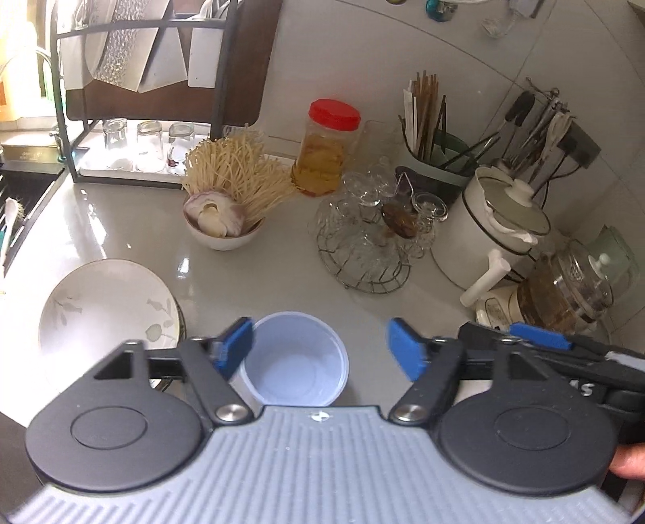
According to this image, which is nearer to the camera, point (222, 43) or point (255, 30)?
point (222, 43)

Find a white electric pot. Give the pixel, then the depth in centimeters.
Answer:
(489, 230), 43.8 centimeters

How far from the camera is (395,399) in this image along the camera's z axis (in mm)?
362

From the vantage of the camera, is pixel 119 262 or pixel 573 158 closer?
pixel 119 262

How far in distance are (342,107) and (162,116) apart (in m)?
0.320

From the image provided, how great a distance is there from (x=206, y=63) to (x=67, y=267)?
35.5 centimetres

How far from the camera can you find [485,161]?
571mm

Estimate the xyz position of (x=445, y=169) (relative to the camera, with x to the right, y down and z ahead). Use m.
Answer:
(0.233, -0.157, 0.522)

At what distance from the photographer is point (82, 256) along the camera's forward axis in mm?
346

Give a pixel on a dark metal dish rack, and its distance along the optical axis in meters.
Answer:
[220,80], 0.351 meters

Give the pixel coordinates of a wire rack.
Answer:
(362, 258)

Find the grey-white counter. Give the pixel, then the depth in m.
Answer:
[282,278], 0.436 m

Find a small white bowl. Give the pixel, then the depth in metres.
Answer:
[217, 242], 0.377 metres

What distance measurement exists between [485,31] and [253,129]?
0.506 meters

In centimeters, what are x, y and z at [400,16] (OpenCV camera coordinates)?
(13.7, -41.5, 39.4)

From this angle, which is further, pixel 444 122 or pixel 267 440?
pixel 444 122

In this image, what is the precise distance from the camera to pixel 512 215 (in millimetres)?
413

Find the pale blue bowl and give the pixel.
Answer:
(295,361)

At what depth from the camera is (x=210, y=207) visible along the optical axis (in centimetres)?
35.9

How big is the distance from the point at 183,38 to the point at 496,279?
58.5cm

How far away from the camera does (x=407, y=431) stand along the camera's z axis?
0.052 m

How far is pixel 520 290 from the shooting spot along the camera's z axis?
0.476 meters

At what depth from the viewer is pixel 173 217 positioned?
44.4 cm
